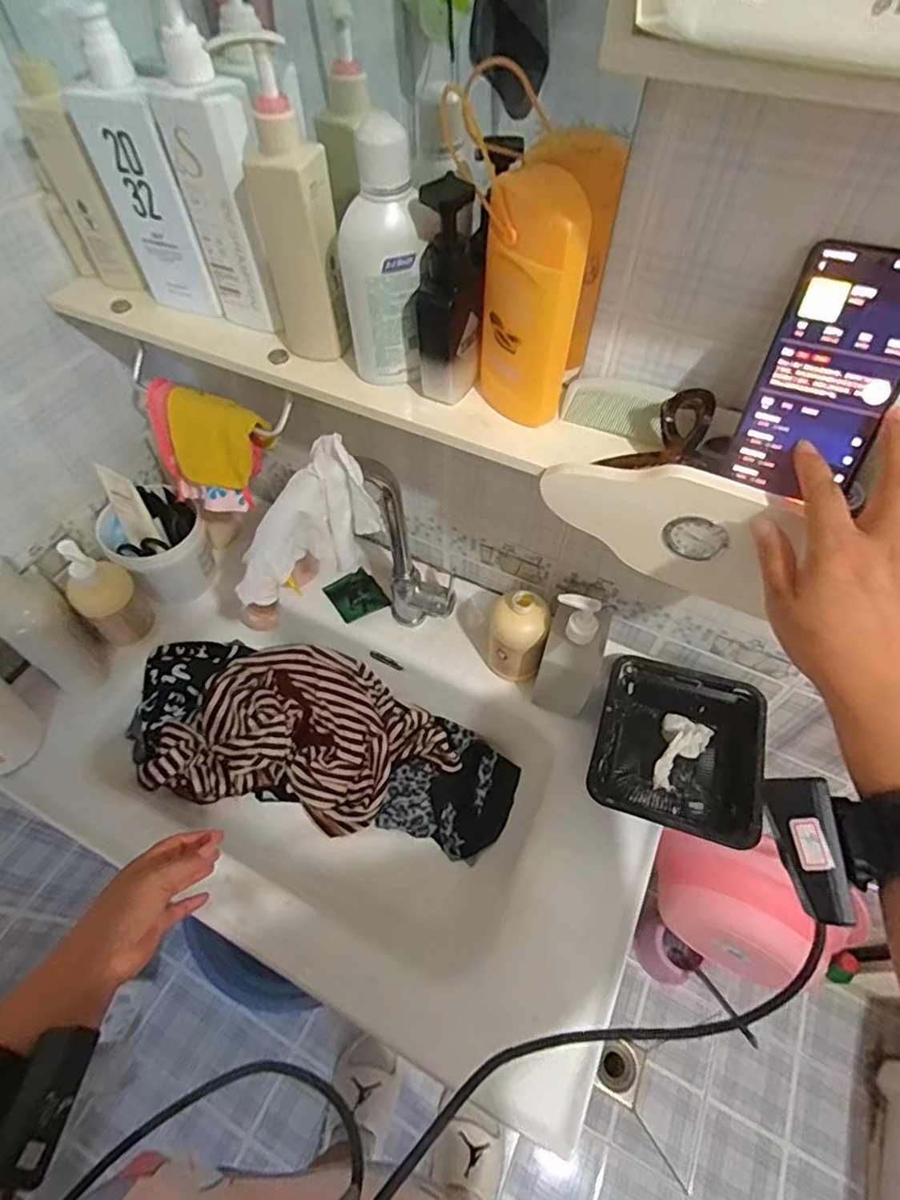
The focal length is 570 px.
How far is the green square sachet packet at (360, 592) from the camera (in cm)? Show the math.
Edges: (334, 608), (379, 585)
True size ≈ 7.4 cm
Size in the image = √((379 − 334)² + (608 − 585)²) = 51 px
Distance = focal length × true size / size in the image = 570 × 7.4 / 51 = 82.7 cm
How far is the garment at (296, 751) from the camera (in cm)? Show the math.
Edges: (142, 689), (458, 767)
True size ≈ 46.0 cm
Size in the image = √((458 − 142)² + (767 − 689)²) = 325 px
Distance = focal length × true size / size in the image = 570 × 46.0 / 325 = 80.7 cm
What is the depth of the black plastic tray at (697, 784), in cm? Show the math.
Edges: (596, 730), (763, 772)
True size ≈ 20.3 cm
Size in the image = √((763 − 596)² + (772 − 730)²) = 172 px
Distance = focal length × true size / size in the image = 570 × 20.3 / 172 = 67.3 cm
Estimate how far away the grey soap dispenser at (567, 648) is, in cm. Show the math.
Edges: (589, 597), (558, 714)
True size ≈ 13.8 cm
Size in the image = √((589 − 558)² + (714 − 597)²) = 121 px
Distance = focal length × true size / size in the image = 570 × 13.8 / 121 = 65.0 cm
